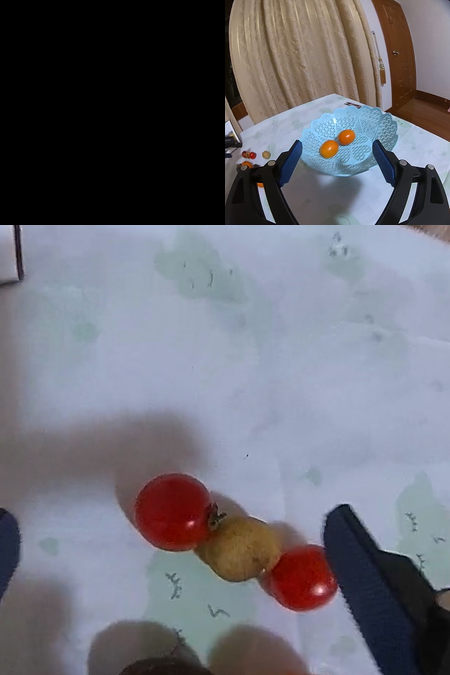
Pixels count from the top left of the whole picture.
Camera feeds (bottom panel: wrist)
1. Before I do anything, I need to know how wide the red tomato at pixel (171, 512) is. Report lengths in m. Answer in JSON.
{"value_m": 0.027}
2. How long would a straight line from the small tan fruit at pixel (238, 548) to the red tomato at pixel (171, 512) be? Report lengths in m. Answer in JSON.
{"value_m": 0.027}
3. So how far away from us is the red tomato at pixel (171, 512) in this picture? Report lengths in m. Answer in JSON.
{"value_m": 0.150}
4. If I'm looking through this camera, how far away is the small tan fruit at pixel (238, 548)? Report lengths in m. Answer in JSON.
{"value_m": 0.149}
